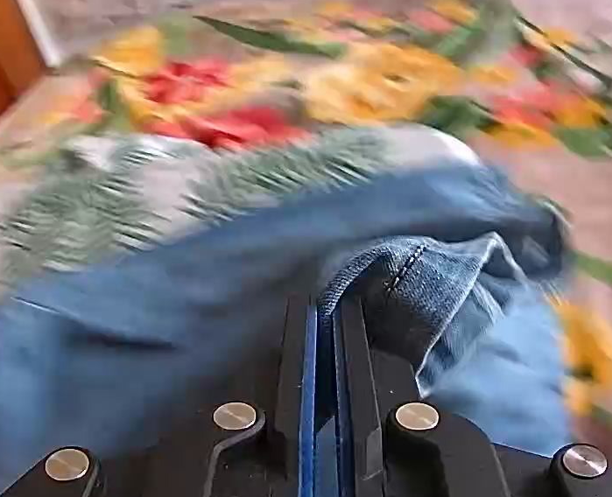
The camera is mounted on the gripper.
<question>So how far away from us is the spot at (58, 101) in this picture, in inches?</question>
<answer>I'd say 44.7 in.</answer>
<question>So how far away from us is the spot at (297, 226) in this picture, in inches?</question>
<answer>I'd say 12.7 in.</answer>
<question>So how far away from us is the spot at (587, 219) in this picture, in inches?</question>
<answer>I'd say 24.5 in.</answer>
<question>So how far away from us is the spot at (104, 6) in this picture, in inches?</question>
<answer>I'd say 78.1 in.</answer>
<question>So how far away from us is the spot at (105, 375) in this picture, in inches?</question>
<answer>I'd say 10.7 in.</answer>
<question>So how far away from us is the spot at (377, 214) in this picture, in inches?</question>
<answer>I'd say 12.4 in.</answer>
